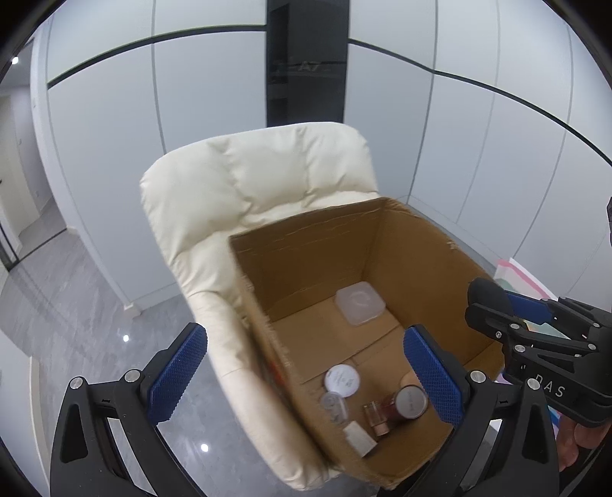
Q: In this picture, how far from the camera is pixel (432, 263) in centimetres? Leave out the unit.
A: 32.8
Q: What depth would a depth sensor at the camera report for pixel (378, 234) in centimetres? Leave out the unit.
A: 41.5
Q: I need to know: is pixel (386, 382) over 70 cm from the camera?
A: nope
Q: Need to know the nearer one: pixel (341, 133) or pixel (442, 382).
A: pixel (442, 382)
